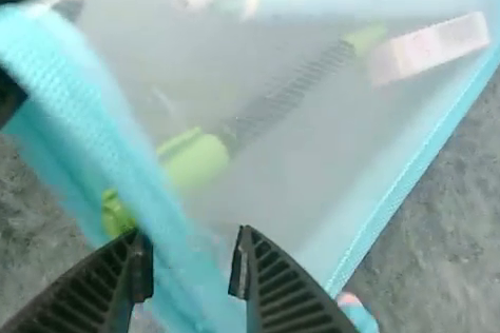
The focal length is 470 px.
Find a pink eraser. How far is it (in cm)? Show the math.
Position in the image: (428, 46)
Endpoints: (420, 28), (433, 66)
Size in pixels = sqrt((433 - 420)^2 + (66 - 28)^2) = 40 px
True size ≈ 1.8 cm
Distance from the camera = focal length * true size / size in pixels = 470 * 1.8 / 40 = 21.1 cm
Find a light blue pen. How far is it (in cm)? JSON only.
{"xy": [344, 1], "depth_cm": 20.2}
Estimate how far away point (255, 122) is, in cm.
18.8
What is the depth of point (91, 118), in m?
0.11
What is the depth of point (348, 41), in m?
0.20
